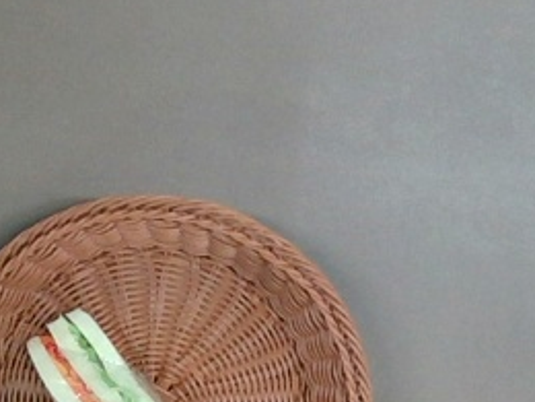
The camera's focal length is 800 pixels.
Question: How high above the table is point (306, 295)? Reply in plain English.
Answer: Measured up from the table, point (306, 295) is at 5.2 cm.

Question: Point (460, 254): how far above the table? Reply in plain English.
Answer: Relative to the table, the height of point (460, 254) is 0.0 cm.

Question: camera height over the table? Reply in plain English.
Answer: The camera is 56.3 cm above the table.

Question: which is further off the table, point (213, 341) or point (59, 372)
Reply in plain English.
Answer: Of point (213, 341) and point (59, 372), point (59, 372) is higher.

